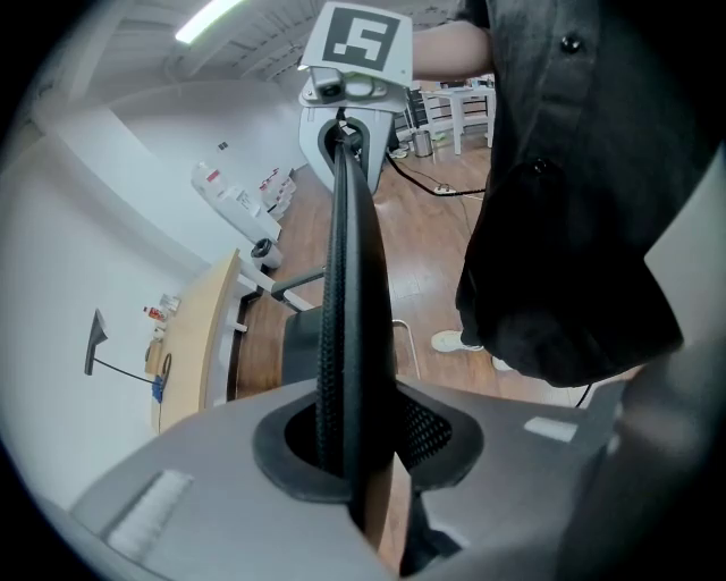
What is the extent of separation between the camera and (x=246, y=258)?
1635 millimetres

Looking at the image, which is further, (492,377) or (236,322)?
(236,322)

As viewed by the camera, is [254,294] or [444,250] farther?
[254,294]

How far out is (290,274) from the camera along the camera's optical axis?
171.5 centimetres

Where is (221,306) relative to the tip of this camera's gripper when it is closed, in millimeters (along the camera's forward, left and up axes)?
(470, 583, -18)

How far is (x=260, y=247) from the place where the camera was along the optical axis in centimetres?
170.0

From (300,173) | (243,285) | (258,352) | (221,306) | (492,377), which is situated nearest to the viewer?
(221,306)

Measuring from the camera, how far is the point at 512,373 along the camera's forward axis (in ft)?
2.31

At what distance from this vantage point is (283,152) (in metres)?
3.28

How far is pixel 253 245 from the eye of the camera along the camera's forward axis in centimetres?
177.6

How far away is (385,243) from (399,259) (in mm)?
219

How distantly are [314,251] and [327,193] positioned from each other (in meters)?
1.11

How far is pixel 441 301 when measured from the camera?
1.00 metres

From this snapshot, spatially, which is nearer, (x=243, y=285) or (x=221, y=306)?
(x=221, y=306)

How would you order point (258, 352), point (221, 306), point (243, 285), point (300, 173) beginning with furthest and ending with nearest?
point (300, 173)
point (243, 285)
point (258, 352)
point (221, 306)

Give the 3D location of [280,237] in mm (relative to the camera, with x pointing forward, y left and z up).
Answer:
(2155, 1119, 713)

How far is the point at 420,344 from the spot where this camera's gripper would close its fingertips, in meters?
0.94

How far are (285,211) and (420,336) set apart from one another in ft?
8.93

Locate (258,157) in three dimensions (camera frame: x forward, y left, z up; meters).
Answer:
(2.404, 1.944, 2.478)

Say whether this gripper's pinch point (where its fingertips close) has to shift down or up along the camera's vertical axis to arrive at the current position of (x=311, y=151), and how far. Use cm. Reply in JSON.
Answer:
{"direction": "up", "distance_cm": 19.8}

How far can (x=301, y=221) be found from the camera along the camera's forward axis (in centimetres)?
213.5

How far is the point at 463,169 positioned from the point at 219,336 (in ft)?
7.82

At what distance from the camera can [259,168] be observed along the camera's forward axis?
2.42 m

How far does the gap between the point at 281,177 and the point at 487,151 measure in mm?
3197

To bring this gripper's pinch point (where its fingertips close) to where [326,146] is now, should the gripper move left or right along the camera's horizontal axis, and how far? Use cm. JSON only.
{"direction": "left", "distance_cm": 4.5}

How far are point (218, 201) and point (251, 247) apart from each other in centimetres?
67.1

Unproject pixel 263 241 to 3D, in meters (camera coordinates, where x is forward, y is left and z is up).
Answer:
(1.698, 1.091, 0.537)
